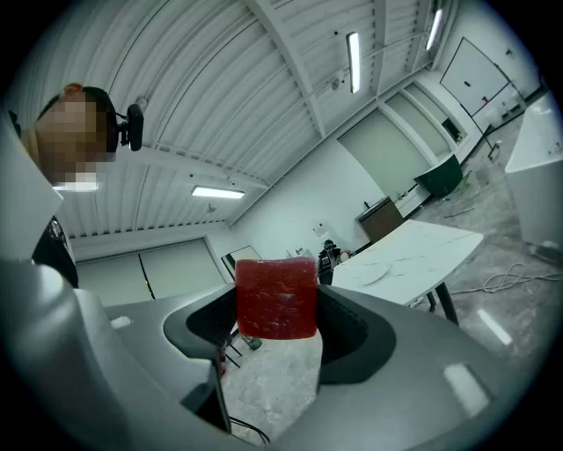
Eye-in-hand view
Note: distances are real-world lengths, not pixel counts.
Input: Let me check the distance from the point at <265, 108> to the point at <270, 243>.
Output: Approximately 3.32 meters.
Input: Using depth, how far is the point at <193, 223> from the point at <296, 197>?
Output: Estimated: 2.98 meters.
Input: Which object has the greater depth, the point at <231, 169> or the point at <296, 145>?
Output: the point at <296, 145>
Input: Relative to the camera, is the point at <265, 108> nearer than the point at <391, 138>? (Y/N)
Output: Y
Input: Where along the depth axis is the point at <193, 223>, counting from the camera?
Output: It's roughly 3.37 meters from the lens.
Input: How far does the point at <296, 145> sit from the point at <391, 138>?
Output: The distance is about 2.45 meters.
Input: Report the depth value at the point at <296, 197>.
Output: Around 3.52 meters.
